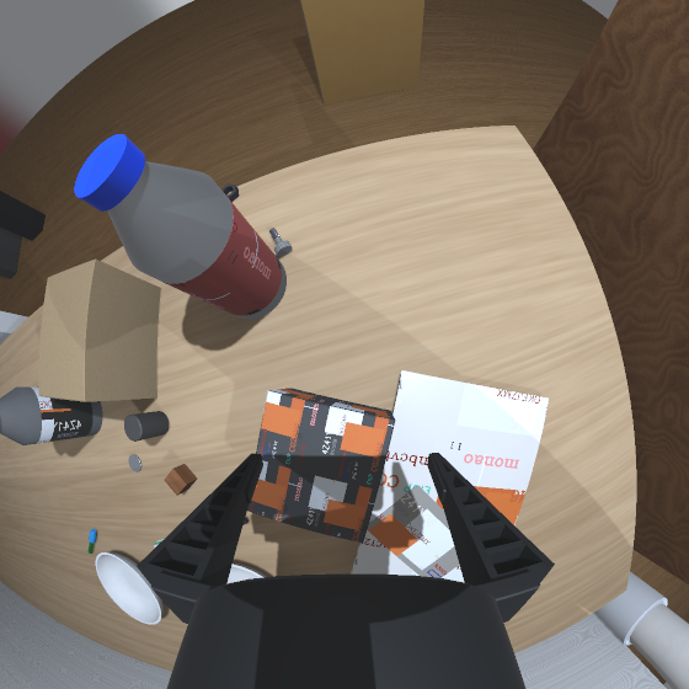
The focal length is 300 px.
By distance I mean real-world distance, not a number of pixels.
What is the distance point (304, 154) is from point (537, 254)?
1.098m

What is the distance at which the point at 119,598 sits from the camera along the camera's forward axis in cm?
20.8

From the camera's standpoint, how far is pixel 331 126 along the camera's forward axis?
3.407 ft

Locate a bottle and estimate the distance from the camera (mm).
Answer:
(182, 229), 113 mm

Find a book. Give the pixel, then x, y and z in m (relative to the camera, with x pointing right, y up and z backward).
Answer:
(464, 436), at (0.089, -0.068, -0.208)

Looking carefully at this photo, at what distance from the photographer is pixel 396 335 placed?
0.757ft

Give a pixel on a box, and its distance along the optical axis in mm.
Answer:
(320,461), 173 mm

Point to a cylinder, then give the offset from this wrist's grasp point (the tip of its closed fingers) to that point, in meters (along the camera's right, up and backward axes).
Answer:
[145,425], offset (-0.165, -0.018, -0.089)

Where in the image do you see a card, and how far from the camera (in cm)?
(417, 534), 20.1 cm

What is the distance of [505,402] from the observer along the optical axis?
207 millimetres

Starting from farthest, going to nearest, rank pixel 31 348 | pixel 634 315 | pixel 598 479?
pixel 31 348 > pixel 634 315 > pixel 598 479

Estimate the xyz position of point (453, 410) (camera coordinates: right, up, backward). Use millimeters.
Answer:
(80, -48, -211)

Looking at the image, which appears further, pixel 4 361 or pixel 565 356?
pixel 4 361

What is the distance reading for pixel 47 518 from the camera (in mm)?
251

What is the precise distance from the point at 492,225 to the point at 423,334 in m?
0.119

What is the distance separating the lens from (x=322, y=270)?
0.242m

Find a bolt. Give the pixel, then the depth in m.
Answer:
(282, 246), 0.233 m

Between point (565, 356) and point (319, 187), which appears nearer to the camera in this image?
point (565, 356)

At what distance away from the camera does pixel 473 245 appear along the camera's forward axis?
0.762ft

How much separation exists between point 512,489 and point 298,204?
0.302 meters

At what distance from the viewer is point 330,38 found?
2.305 ft

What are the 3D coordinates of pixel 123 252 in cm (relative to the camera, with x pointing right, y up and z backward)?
(-24.9, 10.3, -26.9)

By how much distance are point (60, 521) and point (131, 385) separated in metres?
0.322
